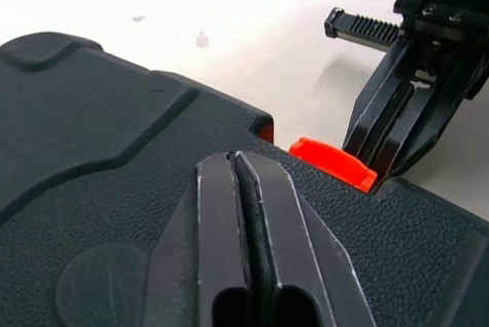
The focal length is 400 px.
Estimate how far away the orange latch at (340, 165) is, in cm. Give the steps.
True size ≈ 3.0 cm
Edge pixels: (295, 142), (374, 182)
Size in pixels = √((374 − 295)² + (182 − 142)²) = 89 px
Distance = focal length × true size / size in pixels = 400 × 3.0 / 89 = 13.5 cm
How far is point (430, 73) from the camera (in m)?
0.18
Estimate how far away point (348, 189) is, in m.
0.12
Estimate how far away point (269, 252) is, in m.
0.06
